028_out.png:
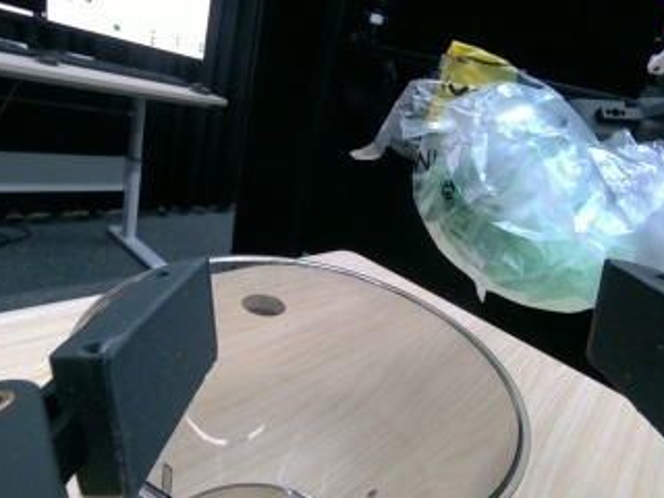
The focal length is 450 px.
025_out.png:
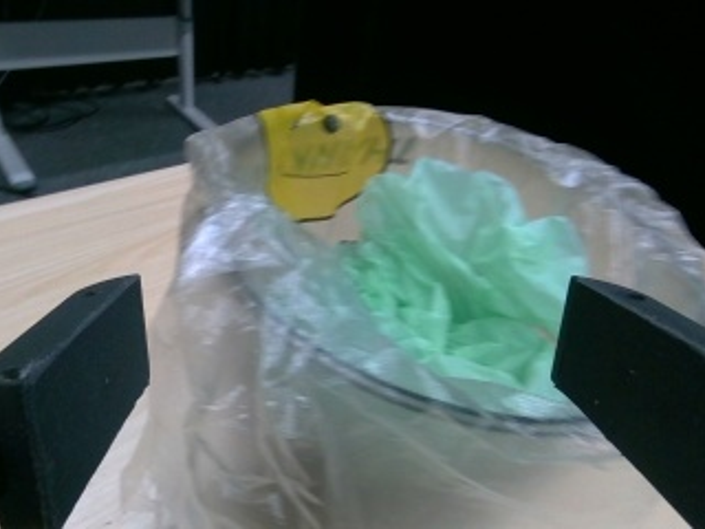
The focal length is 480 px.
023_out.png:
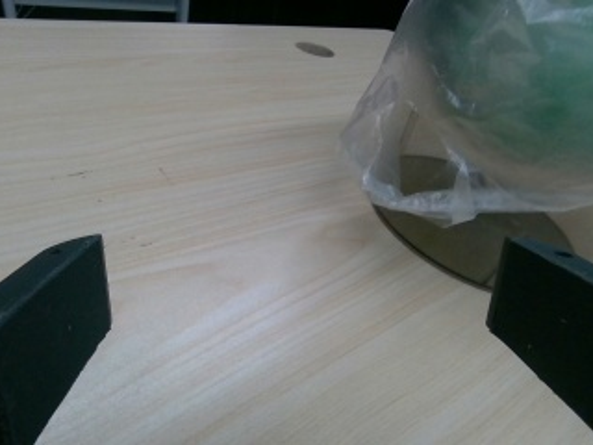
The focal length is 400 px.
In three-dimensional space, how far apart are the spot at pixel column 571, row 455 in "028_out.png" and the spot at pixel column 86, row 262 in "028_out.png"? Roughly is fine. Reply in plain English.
~6 feet

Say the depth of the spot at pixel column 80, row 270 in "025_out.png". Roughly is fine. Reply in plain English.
Estimated at 1 foot.

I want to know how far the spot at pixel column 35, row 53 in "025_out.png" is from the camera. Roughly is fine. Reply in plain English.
Roughly 5 feet.

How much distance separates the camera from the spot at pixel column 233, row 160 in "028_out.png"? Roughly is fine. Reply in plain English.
It's about 9 feet away.

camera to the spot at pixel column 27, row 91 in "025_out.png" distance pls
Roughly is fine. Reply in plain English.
6 feet, roughly.

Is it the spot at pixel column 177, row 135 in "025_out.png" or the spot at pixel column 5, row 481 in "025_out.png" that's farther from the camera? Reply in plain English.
The spot at pixel column 177, row 135 in "025_out.png".

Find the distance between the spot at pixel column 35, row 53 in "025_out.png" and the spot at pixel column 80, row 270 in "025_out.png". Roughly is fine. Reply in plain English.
It comes to 6 feet.

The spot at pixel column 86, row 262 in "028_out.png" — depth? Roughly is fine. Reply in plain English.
It's roughly 6 feet from the lens.

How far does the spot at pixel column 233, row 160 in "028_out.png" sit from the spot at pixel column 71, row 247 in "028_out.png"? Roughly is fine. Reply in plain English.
It's about 3 feet.

